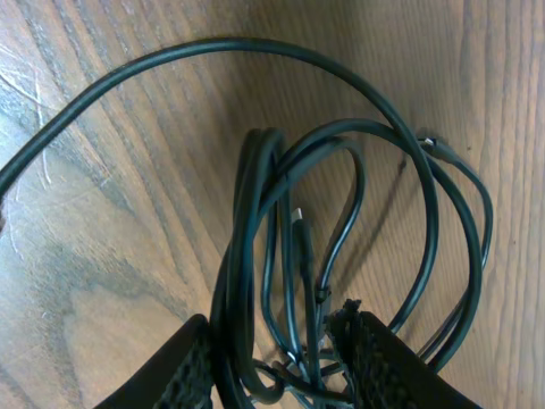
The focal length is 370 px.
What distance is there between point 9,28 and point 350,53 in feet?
0.426

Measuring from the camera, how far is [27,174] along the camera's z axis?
13.3 centimetres

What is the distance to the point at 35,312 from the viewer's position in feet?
0.490

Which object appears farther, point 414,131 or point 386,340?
point 414,131

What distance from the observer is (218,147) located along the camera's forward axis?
157mm

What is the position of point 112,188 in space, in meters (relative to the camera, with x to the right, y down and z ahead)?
(-0.062, -0.006, 0.146)

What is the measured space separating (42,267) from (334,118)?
139mm

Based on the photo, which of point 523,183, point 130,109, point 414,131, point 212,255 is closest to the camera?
point 130,109

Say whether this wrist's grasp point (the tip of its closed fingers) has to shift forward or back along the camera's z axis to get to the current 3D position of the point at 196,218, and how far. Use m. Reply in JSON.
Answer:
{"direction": "forward", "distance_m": 0.069}

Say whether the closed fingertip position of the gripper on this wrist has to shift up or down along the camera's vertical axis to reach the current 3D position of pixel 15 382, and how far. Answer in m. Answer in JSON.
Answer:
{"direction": "down", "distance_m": 0.040}

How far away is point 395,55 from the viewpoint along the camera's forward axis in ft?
0.584

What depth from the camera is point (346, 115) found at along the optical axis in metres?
0.178

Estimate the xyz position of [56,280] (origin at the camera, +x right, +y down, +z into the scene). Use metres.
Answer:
(-0.086, 0.030, 0.148)

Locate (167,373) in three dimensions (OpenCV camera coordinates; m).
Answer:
(-0.017, 0.028, 0.061)

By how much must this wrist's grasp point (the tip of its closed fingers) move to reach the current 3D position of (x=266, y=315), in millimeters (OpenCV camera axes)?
(-5, 22, 91)

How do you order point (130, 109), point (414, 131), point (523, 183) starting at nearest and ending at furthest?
point (130, 109), point (414, 131), point (523, 183)

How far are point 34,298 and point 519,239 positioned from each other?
0.312 m

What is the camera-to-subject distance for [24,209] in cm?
13.6

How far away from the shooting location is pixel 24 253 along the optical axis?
14.1 cm

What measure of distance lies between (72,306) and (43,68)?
93 millimetres

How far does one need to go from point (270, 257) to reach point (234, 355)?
0.090 meters

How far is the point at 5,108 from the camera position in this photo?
0.124 m

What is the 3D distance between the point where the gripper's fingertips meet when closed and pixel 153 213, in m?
0.085

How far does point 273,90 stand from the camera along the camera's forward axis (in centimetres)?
15.9

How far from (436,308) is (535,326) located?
0.506 ft

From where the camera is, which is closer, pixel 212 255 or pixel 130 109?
pixel 130 109

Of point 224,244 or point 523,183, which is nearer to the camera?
point 224,244
